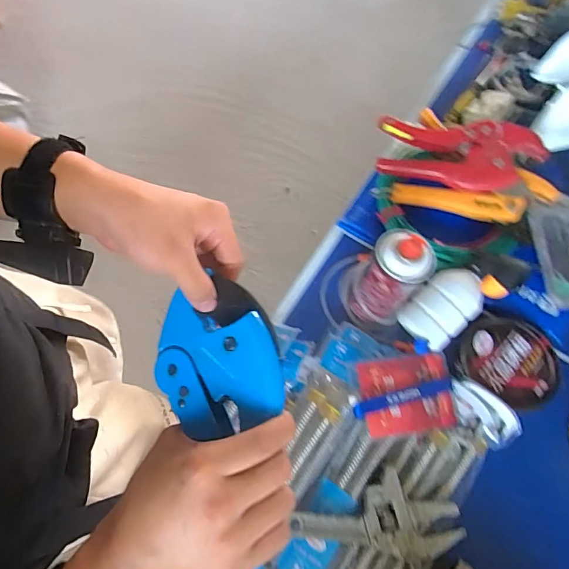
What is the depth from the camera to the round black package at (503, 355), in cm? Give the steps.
Edges: (460, 334), (556, 390)
Real size across the line of sight ≈ 14.5 cm
Size in the image = √((556 − 460)² + (390 − 334)²) = 111 px
Focal length ≈ 430 px
Distance from the camera = focal length × real size ÷ size in the image = 430 × 14.5 ÷ 111 = 56.2 cm
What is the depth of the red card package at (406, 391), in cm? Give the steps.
Edges: (356, 408), (454, 408)
Real size across the line of sight ≈ 12.2 cm
Size in the image = 454 − 356 = 98 px
Distance from the camera = focal length × real size ÷ size in the image = 430 × 12.2 ÷ 98 = 53.5 cm
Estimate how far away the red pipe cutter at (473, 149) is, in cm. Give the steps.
Edges: (381, 130), (538, 136)
Real size across the line of sight ≈ 22.4 cm
Size in the image = √((538 − 381)² + (136 − 130)²) = 157 px
Distance from the camera = focal length × real size ÷ size in the image = 430 × 22.4 ÷ 157 = 61.4 cm
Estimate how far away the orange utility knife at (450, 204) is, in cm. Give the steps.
Edges: (389, 196), (524, 210)
Real size across the line of sight ≈ 19.4 cm
Size in the image = √((524 − 389)² + (210 − 196)²) = 136 px
Distance from the camera = focal length × real size ÷ size in the image = 430 × 19.4 ÷ 136 = 61.3 cm
